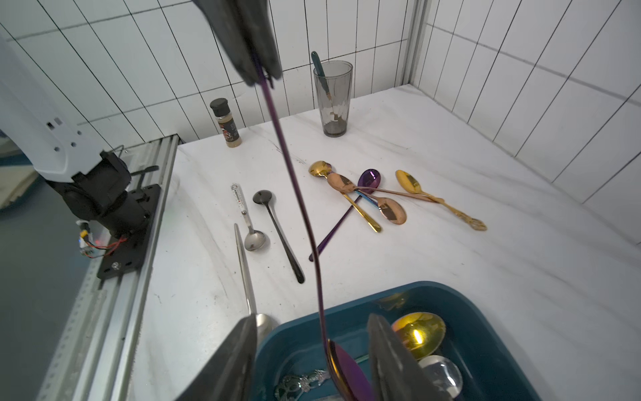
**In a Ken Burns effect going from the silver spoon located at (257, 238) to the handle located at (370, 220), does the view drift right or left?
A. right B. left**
A

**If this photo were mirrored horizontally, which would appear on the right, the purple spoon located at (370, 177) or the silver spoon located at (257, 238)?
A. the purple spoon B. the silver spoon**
B

